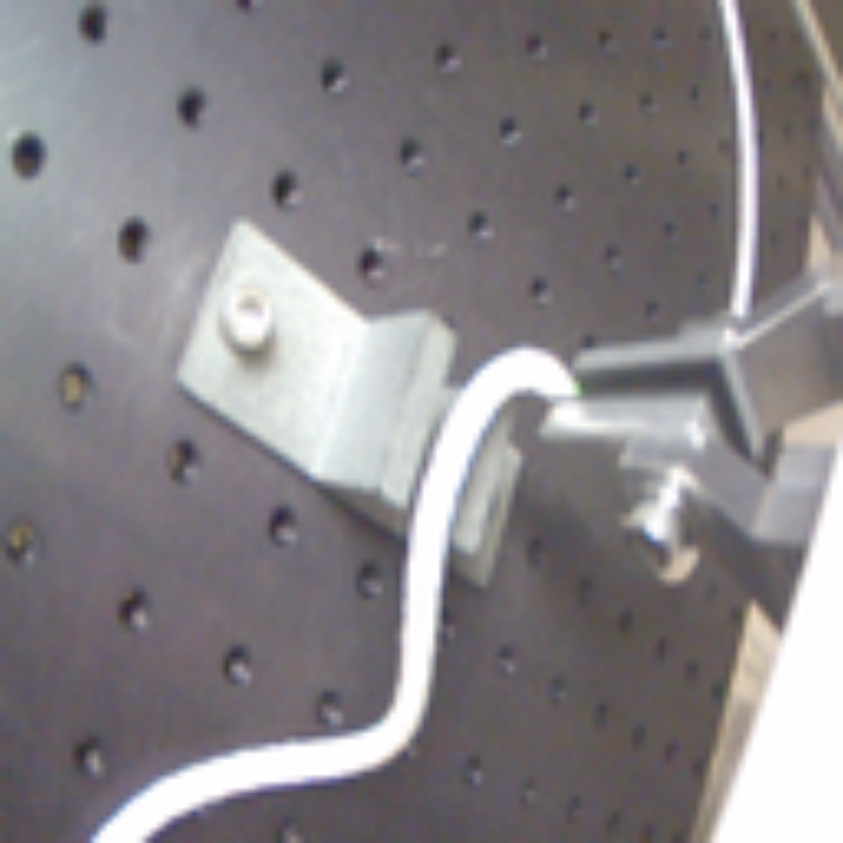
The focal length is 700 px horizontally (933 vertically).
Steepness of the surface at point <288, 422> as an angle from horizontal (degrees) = 2
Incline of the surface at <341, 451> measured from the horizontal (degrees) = 90
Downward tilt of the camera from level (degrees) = 54
